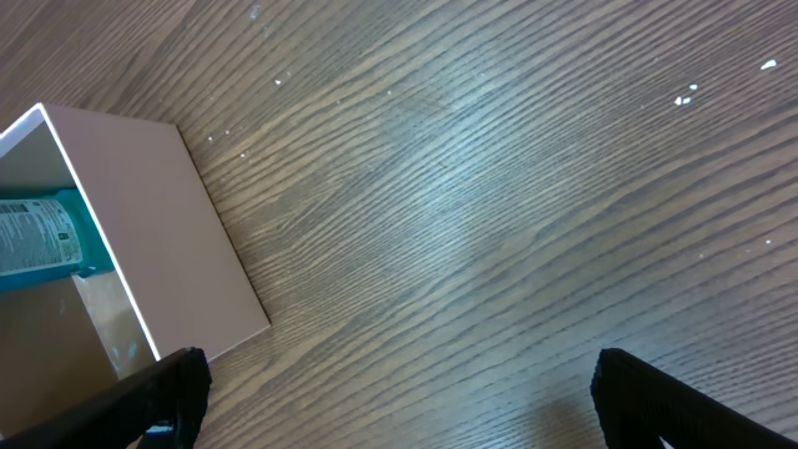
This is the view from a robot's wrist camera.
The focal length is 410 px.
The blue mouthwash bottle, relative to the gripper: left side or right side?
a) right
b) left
b
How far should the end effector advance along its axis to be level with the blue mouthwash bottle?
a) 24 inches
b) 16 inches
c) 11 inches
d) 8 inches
d
